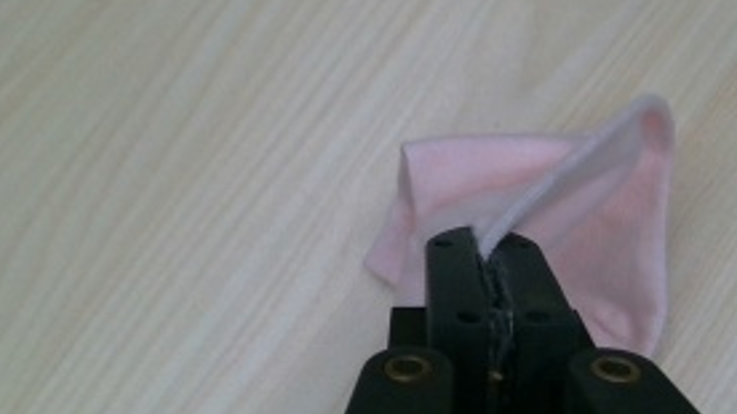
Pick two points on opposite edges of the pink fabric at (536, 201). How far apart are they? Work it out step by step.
Actual size ≈ 8.3 cm
Opposite edges: (400, 174), (664, 228)
Apparent size = √((664 - 400)² + (228 - 174)²) = 269 px
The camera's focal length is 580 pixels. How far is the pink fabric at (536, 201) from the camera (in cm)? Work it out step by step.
Depth = focal length · actual size / apparent size = 580 · 8.3 / 269 = 17.9 cm
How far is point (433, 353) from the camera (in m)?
0.07
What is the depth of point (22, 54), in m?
0.25
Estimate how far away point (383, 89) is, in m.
0.21
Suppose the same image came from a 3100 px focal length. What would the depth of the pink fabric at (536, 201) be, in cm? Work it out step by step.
Depth = focal length · actual size / apparent size = 3100 · 8.3 / 269 = 95.7 cm
